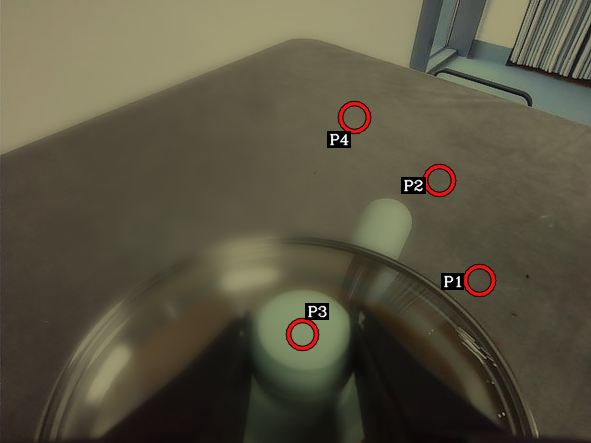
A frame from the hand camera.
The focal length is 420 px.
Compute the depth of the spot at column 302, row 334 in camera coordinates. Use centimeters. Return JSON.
{"result_cm": 11.4}
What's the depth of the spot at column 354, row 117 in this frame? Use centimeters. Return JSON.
{"result_cm": 61.1}
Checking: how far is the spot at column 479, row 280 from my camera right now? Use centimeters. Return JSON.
{"result_cm": 38.9}
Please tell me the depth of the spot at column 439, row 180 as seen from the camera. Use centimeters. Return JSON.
{"result_cm": 50.5}
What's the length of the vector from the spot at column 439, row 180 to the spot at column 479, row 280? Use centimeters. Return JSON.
{"result_cm": 15.6}
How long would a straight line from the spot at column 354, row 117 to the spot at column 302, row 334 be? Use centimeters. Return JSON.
{"result_cm": 53.5}
